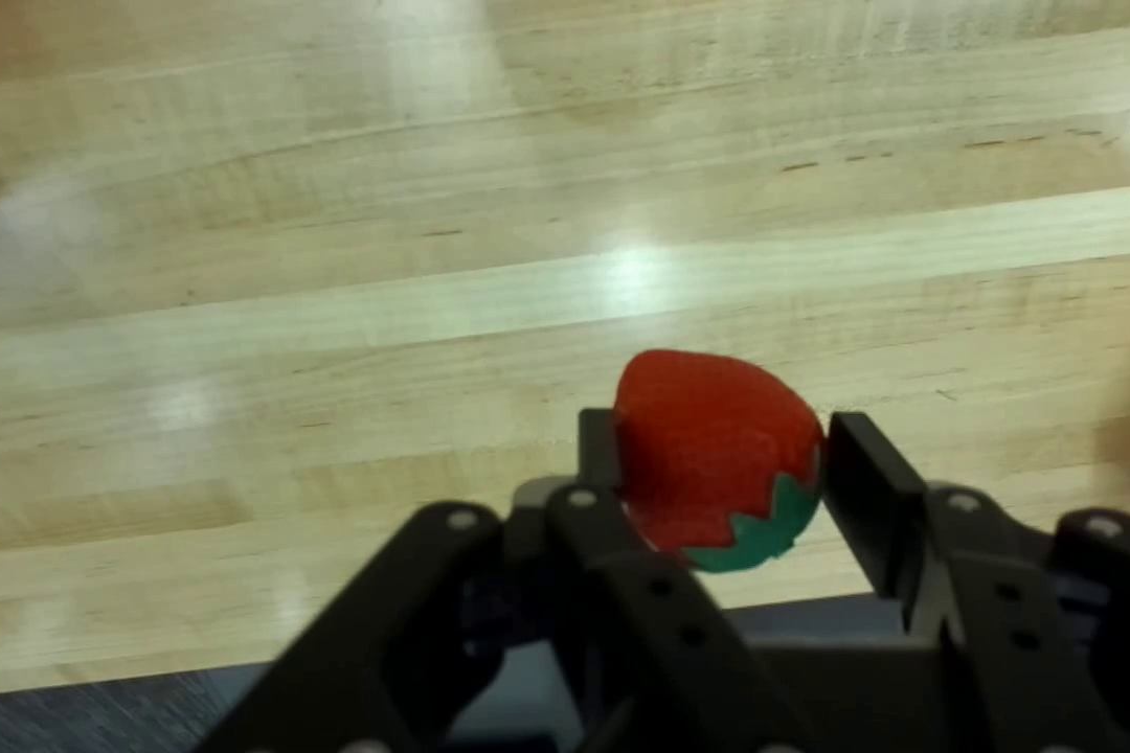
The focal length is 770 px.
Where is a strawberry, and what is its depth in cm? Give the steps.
Location: (697, 461)
Edges: (704, 571), (725, 357)
Apparent size = sqrt((725 - 704)^2 + (571 - 357)^2) = 215 px
Real size: about 4.4 cm
Distance from the camera = focal length * real size / apparent size = 770 * 4.4 / 215 = 15.8 cm
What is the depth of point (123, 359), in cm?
28.2
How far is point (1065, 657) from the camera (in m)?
0.08
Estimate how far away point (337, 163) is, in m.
0.24
